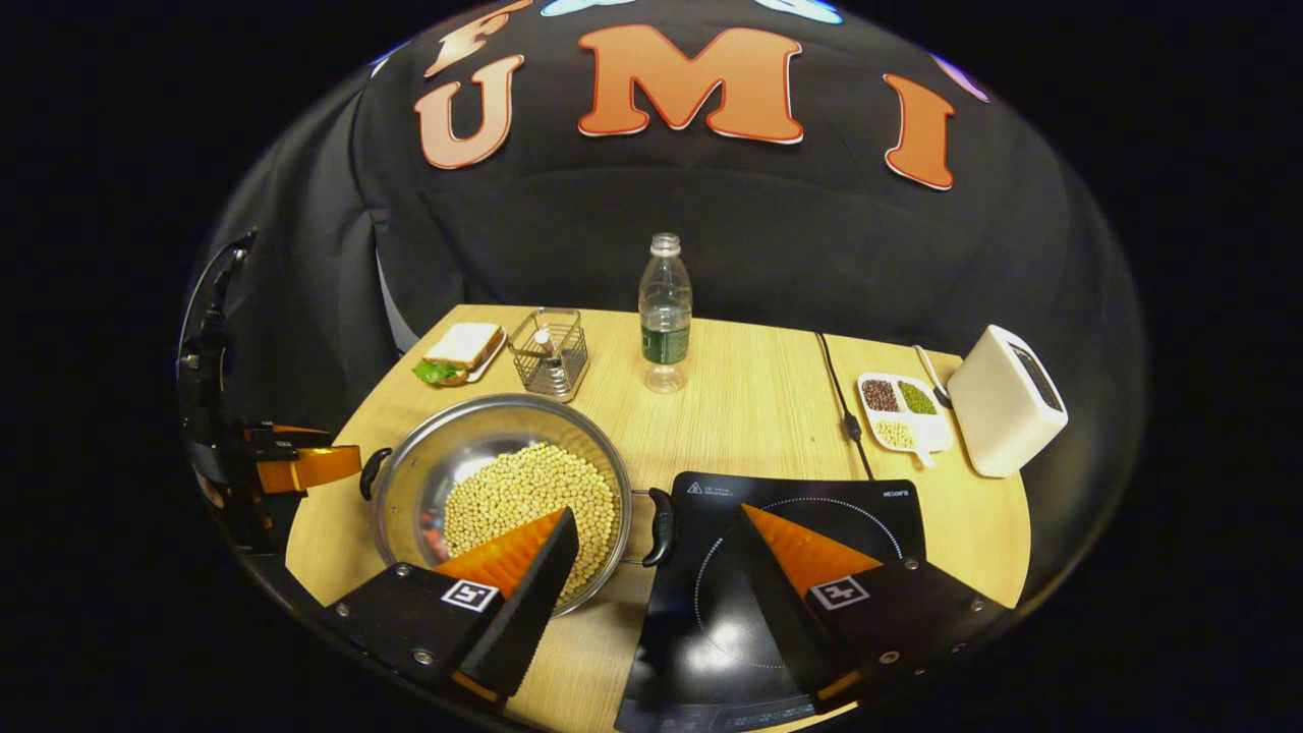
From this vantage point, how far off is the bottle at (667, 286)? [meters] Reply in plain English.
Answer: The depth of the bottle at (667, 286) is 0.339 meters.
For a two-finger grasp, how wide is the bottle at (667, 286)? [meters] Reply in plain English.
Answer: A gripper closing on the bottle at (667, 286) needs an opening of about 0.057 meters.
